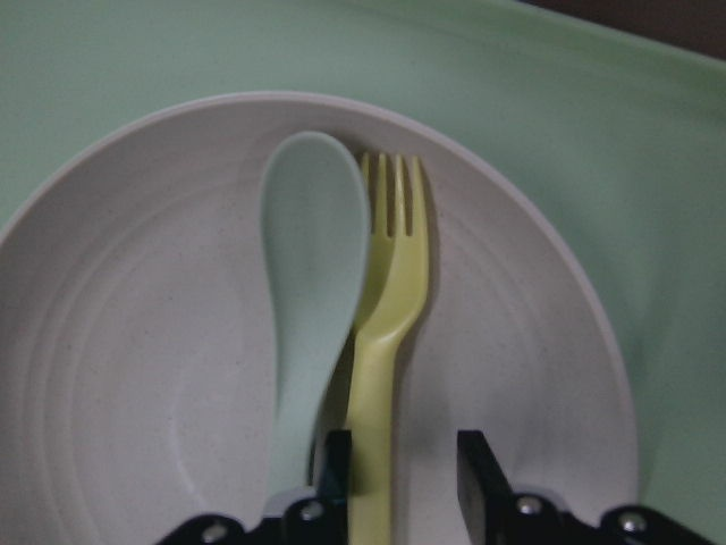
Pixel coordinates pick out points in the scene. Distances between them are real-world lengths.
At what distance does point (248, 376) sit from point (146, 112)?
98 mm

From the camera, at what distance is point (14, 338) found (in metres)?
0.165

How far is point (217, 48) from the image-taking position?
0.596ft

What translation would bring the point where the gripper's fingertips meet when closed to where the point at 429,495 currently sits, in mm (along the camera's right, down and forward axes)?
(8, 11, 3)

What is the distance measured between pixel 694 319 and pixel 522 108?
85mm

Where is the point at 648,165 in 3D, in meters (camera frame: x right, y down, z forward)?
(0.089, -0.034, 0.165)

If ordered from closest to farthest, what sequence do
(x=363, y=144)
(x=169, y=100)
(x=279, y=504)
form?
1. (x=279, y=504)
2. (x=363, y=144)
3. (x=169, y=100)

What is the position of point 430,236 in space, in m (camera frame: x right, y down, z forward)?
(0.020, -0.012, 0.161)

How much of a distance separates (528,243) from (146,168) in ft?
0.375

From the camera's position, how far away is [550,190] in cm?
16.8

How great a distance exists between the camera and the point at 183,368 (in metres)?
0.173

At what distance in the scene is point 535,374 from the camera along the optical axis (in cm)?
15.4

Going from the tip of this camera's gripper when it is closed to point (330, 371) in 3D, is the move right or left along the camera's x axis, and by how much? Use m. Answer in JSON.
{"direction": "left", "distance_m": 0.022}

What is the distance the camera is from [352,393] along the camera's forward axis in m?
0.159

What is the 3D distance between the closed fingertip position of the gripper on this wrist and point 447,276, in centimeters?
5.9

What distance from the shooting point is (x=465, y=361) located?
6.36 inches

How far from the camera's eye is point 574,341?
14.2cm

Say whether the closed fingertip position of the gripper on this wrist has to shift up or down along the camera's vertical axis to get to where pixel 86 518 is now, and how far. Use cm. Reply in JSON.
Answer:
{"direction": "down", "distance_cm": 2.2}

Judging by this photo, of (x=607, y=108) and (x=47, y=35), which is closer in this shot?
(x=607, y=108)

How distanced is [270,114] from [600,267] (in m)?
0.111

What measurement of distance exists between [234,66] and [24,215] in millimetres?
82

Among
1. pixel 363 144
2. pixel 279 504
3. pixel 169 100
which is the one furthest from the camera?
pixel 169 100

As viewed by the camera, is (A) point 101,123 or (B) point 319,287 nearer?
(B) point 319,287

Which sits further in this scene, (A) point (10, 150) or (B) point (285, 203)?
(A) point (10, 150)

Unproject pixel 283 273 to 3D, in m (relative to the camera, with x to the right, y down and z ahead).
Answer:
(-0.025, 0.000, 0.158)

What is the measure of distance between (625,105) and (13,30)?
0.705ft

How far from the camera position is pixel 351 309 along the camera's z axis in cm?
15.5
